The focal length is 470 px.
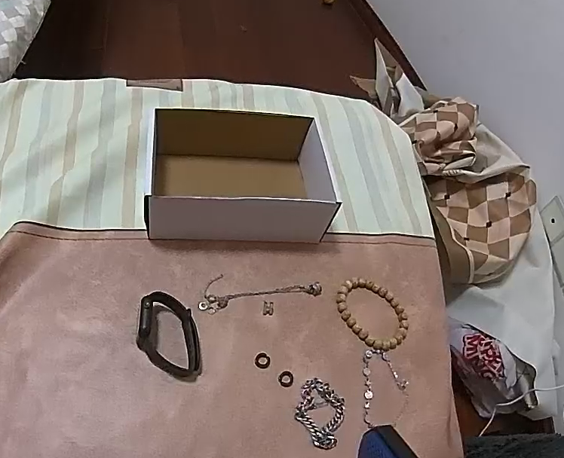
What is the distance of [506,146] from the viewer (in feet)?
3.186

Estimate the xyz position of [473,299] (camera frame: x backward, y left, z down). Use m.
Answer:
(-0.884, -0.399, 0.128)

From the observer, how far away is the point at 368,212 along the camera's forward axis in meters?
0.534

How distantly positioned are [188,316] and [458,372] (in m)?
0.691

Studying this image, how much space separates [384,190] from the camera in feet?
1.842

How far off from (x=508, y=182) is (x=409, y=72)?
716 millimetres

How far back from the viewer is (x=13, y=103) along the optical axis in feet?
1.665

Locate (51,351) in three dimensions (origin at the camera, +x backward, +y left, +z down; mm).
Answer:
(-355, 198, 105)

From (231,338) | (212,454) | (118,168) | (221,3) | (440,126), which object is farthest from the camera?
(221,3)

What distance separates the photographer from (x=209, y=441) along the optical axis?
0.350 meters

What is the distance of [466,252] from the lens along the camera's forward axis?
830 millimetres

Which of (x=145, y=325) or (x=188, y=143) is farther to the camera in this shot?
(x=188, y=143)

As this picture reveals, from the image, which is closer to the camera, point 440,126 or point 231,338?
point 231,338

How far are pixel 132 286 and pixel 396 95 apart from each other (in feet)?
2.940

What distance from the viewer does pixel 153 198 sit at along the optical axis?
394mm

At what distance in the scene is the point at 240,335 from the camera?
1.347ft

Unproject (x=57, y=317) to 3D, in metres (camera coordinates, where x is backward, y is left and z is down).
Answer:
(-0.374, 0.200, 0.078)

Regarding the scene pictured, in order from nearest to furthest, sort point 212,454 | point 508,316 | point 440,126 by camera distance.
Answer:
point 212,454, point 508,316, point 440,126

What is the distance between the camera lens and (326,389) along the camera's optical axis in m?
0.399

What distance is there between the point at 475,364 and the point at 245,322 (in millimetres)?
589

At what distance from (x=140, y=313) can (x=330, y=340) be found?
0.590 feet

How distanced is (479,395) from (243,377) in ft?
2.276

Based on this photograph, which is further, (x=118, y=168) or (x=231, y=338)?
(x=118, y=168)
